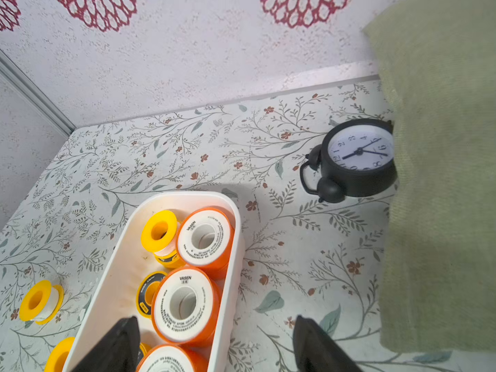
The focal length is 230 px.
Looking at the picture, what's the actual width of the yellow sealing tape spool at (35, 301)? 6.1 cm
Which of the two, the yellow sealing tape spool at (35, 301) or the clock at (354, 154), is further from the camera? the yellow sealing tape spool
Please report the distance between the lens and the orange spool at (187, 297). 25.9 cm
